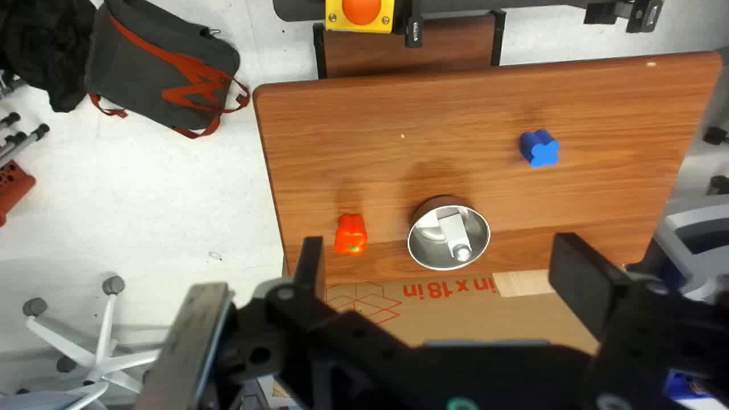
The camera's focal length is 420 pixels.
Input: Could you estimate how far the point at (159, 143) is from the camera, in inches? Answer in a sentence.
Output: The z-distance from the camera to the point at (159, 143) is 53.4 in.
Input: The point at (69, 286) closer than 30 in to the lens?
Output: no
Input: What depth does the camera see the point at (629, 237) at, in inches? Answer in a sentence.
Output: The point at (629, 237) sits 27.1 in from the camera.
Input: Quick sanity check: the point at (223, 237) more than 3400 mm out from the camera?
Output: no
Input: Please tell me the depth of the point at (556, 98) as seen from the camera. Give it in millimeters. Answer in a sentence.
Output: In camera coordinates, the point at (556, 98) has a depth of 547 mm.
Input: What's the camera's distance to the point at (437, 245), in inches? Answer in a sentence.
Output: The point at (437, 245) has a depth from the camera of 26.4 in.
